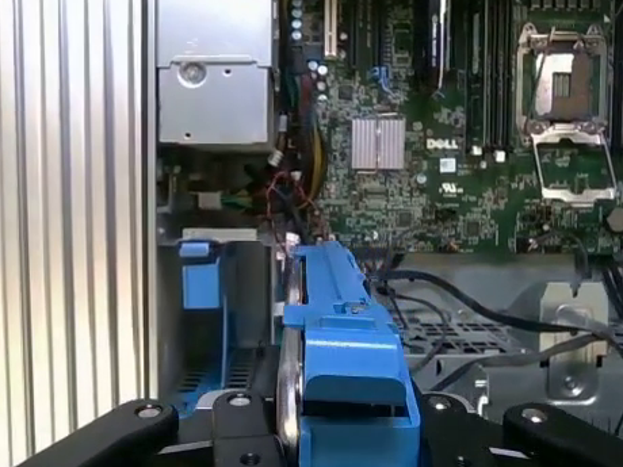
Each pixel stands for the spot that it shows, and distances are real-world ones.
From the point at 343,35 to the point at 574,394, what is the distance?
1.069 feet

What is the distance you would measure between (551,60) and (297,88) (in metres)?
0.22

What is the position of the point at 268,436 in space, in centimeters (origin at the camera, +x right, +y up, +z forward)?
(-0.7, -3.5, 9.4)

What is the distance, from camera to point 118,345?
19.43 inches

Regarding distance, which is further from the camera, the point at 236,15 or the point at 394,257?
the point at 394,257

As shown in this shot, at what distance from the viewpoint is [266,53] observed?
0.997 ft

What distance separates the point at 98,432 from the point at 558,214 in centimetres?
45.7

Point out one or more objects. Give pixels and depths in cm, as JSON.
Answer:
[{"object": "disk", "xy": [348, 401], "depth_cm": 9.9}]

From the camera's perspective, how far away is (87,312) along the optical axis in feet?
1.59

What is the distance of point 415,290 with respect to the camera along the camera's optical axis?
19.05 inches

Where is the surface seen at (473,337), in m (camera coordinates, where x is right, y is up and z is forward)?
(0.125, -0.081, 0.428)

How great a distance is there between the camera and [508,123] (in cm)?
45.9

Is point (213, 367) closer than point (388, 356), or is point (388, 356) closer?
point (388, 356)

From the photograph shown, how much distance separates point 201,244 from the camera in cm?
31.9

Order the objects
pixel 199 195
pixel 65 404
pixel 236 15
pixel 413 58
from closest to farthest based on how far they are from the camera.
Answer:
pixel 236 15
pixel 199 195
pixel 413 58
pixel 65 404

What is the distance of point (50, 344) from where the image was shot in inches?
19.22

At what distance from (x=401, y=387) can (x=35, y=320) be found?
471 millimetres

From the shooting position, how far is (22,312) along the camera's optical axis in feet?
1.58
